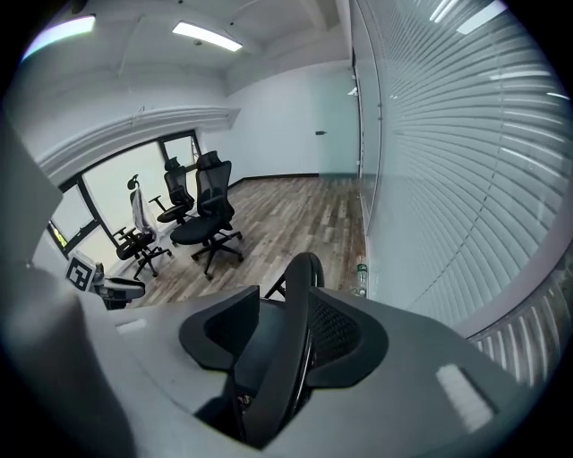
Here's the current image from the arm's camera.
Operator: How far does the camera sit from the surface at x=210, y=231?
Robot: 1.00 m or so.
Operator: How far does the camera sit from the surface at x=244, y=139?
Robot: 2.92 m or so.
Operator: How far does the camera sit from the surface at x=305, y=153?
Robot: 2.65 m or so.
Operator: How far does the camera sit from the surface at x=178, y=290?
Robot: 1.02 m or so.
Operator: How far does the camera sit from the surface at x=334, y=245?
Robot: 1.25 m or so.
